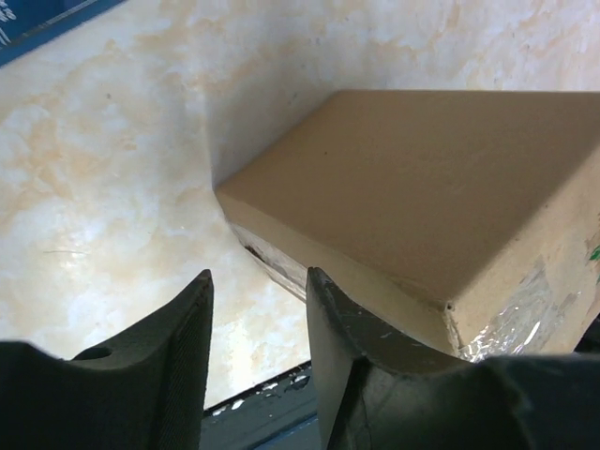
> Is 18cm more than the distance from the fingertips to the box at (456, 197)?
yes
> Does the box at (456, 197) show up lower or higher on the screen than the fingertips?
higher
